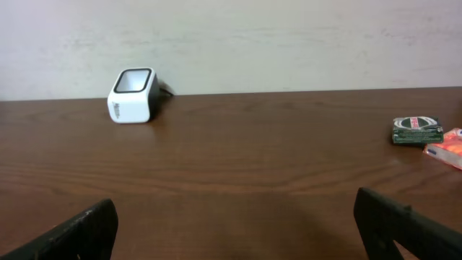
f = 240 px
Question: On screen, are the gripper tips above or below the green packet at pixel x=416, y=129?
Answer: below

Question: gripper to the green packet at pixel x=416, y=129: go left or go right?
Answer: right

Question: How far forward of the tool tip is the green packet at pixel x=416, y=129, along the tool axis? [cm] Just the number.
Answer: 26.4

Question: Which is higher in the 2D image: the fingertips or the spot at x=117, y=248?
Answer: the fingertips

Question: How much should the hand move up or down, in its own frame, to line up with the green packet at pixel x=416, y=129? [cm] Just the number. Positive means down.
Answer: 8.2

